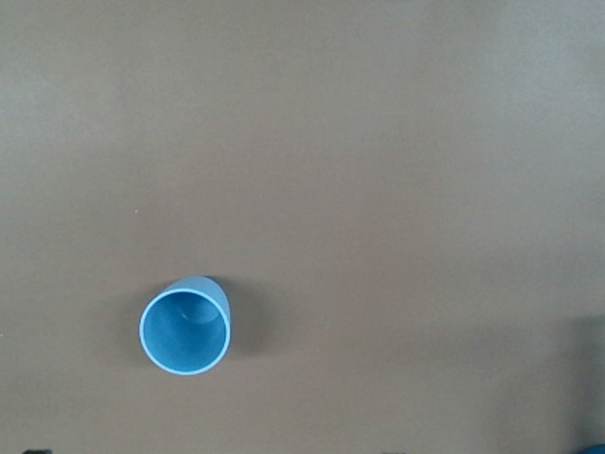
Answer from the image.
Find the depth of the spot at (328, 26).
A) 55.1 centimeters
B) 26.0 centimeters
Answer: A
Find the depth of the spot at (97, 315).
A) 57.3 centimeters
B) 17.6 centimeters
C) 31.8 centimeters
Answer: A
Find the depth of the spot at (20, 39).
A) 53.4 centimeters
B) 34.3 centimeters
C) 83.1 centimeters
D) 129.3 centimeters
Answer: A
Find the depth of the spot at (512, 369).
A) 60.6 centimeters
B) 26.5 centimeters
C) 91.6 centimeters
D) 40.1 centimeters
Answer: A
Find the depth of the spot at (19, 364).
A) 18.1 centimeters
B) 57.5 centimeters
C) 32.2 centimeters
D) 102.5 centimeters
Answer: B
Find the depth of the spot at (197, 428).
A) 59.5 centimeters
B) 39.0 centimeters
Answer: A
